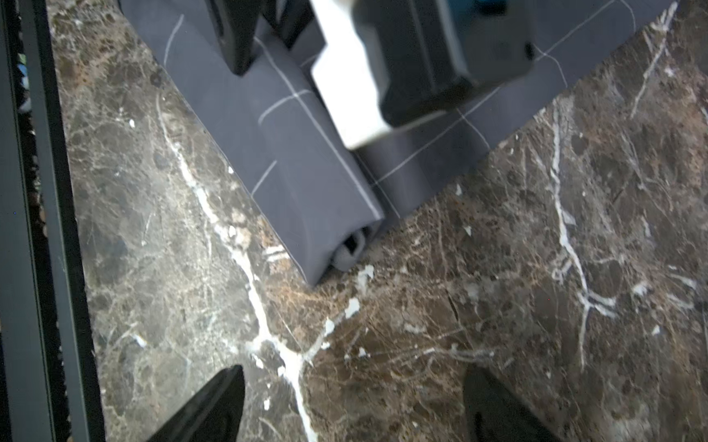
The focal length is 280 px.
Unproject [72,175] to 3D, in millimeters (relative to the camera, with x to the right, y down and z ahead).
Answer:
(-188, -29, 181)

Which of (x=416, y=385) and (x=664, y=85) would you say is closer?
(x=416, y=385)

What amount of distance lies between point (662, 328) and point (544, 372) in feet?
0.334

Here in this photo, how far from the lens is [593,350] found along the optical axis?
20.2 centimetres

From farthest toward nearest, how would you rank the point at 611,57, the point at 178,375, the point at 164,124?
the point at 611,57
the point at 164,124
the point at 178,375

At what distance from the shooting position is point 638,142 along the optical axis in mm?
232

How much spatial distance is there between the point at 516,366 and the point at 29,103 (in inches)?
14.87

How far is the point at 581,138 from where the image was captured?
0.226m

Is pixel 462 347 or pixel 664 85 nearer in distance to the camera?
pixel 462 347

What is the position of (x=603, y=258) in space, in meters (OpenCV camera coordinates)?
(0.191, 0.027, 0.213)

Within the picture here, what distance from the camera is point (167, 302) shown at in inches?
6.92

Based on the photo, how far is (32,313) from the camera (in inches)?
6.57

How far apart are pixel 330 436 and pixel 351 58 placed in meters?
0.197

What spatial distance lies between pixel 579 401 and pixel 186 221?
29.7 cm

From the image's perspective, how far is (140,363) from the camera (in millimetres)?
169

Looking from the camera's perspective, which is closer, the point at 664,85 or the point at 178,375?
the point at 178,375

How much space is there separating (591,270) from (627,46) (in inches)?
7.55

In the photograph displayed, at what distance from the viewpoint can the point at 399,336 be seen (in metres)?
0.188

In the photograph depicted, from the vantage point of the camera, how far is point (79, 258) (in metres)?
0.174

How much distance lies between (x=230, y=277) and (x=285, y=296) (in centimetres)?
3.8

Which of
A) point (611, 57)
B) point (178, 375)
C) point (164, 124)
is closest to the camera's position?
point (178, 375)

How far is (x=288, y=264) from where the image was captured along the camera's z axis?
0.611 feet

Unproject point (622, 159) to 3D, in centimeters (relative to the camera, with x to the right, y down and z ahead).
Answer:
(21.9, -4.7, 22.7)
